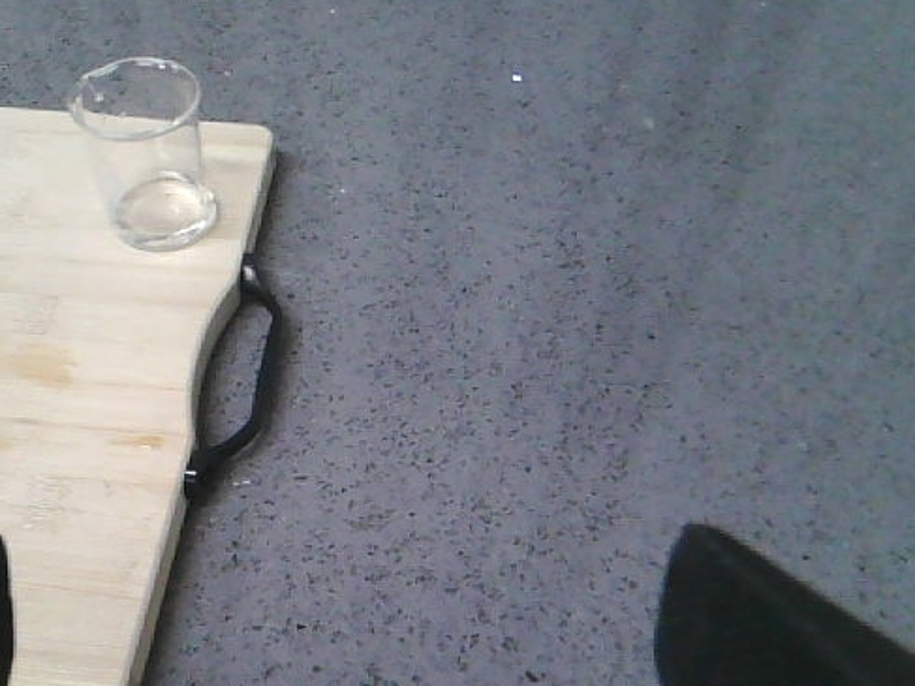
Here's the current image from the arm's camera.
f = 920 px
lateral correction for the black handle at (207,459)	left
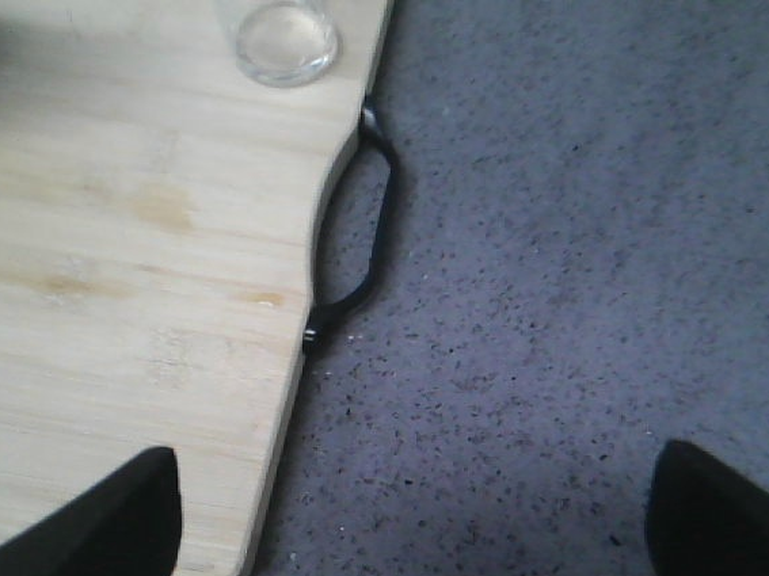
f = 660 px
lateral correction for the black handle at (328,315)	left
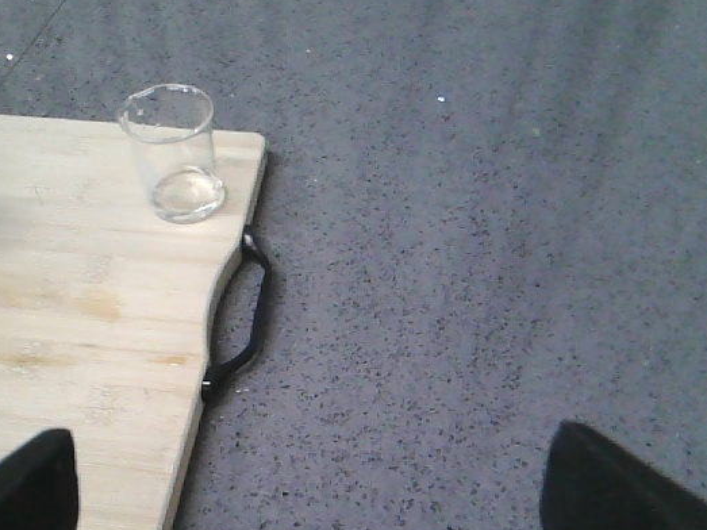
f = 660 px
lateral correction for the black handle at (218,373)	left
